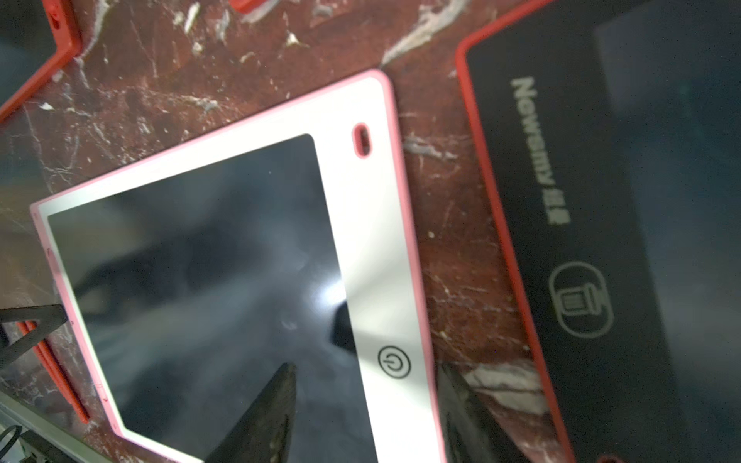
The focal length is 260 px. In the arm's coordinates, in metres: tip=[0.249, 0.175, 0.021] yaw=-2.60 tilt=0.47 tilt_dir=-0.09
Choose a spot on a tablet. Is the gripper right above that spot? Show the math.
Tablet: pixel (232, 256)
Where the gripper would land: (374, 360)
Gap right in the image ≈ -0.071 m
Gap up in the image ≈ 0.032 m
Image right, in the arm's axes = (cos(yaw), sin(yaw)) = (cos(-2.60), sin(-2.60)) = (-0.857, -0.516)
Image up, in the arm's axes = (-sin(yaw), cos(yaw)) = (0.516, -0.857)
Move = gap right × image right + gap up × image up = -0.071 × (-0.857, -0.516) + 0.032 × (0.516, -0.857) = (0.077, 0.009) m
New position = tip + move = (0.249, 0.175) + (0.077, 0.009) = (0.326, 0.184) m
Length of the move = √(0.077² + 0.009²) = 0.078 m
Lined up (within 0.02 m)? 0.078 ≥ 0.02, so no
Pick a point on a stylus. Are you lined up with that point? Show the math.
Stylus: pixel (63, 388)
Where the gripper would land: (374, 360)
Gap right in the image ≈ -0.325 m
Gap up in the image ≈ -0.128 m
Image right, in the arm's axes = (cos(yaw), sin(yaw)) = (cos(-2.60), sin(-2.60)) = (-0.857, -0.516)
Image up, in the arm's axes = (-sin(yaw), cos(yaw)) = (0.516, -0.857)
Move = gap right × image right + gap up × image up = -0.325 × (-0.857, -0.516) + (-0.128) × (0.516, -0.857) = (0.212, 0.277) m
New position = tip + move = (0.249, 0.175) + (0.212, 0.277) = (0.461, 0.452) m
Length of the move = √(0.212² + 0.277²) = 0.349 m
Lined up (within 0.02 m)? 0.349 ≥ 0.02, so no
